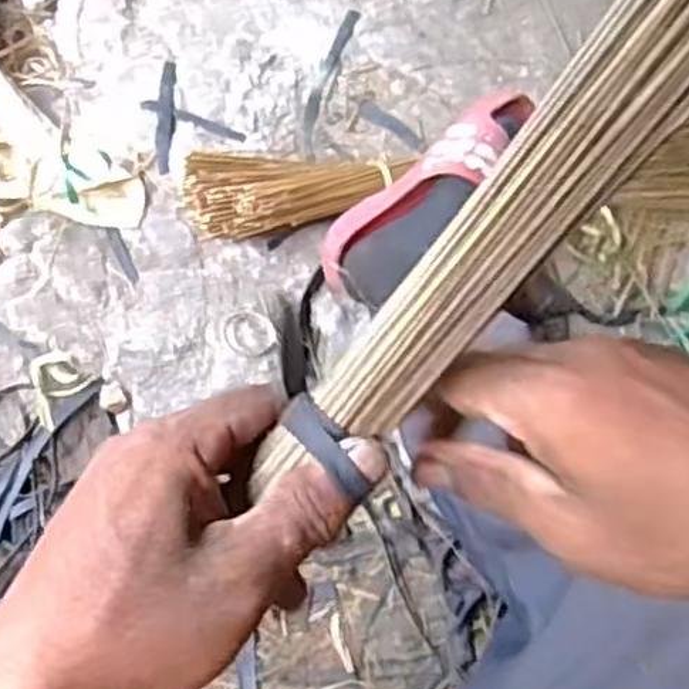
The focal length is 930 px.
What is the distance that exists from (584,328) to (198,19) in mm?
526

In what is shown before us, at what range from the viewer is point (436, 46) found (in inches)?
42.89

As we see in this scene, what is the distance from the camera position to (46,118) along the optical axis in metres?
0.891

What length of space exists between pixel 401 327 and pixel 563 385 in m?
0.056

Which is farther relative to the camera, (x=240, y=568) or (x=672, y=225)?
(x=672, y=225)

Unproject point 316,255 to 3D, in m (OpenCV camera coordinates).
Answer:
(-0.030, -0.090, 0.927)

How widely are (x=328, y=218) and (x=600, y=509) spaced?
641 millimetres

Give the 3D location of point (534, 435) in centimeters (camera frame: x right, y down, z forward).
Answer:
(6.1, 2.9, 32.6)

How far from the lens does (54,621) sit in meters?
0.276

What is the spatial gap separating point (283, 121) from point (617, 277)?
1.264 feet

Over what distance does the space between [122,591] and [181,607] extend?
0.061 ft

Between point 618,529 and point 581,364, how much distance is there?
0.177ft

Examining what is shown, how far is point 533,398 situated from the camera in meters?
0.327

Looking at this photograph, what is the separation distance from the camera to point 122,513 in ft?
0.954

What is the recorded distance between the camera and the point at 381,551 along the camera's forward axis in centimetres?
82.6

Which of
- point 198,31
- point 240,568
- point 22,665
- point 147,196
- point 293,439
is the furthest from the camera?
point 198,31

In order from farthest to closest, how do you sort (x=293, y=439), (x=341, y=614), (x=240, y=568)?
1. (x=341, y=614)
2. (x=293, y=439)
3. (x=240, y=568)

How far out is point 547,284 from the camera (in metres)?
0.996

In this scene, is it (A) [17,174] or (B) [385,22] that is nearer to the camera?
(A) [17,174]

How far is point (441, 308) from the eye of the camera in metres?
0.331

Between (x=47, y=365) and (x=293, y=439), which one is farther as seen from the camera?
(x=47, y=365)

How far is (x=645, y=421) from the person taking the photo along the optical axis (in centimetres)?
31.4

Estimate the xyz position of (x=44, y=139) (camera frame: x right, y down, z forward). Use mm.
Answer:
(-299, -205, 885)
